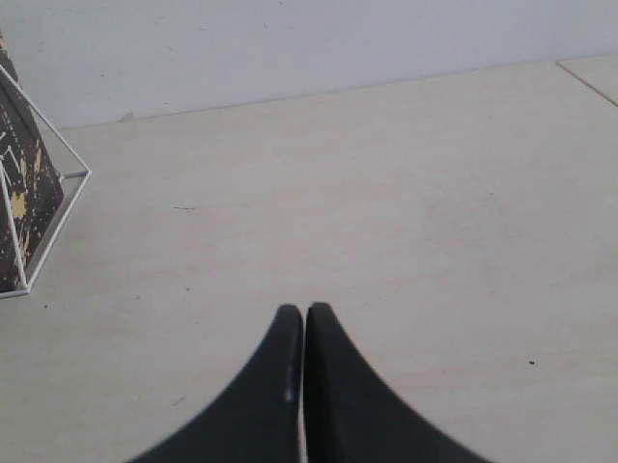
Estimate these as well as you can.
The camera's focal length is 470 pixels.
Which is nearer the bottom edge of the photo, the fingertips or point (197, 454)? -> Point (197, 454) is nearer the bottom of the photo than the fingertips.
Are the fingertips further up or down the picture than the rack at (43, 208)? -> In the picture, the fingertips appear further down.
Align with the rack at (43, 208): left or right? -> Confirmed: left.
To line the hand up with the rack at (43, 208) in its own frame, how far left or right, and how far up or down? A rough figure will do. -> The gripper should go 25 cm to the left and 9 cm down.
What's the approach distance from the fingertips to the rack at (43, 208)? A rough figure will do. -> About 33 cm, forward only.
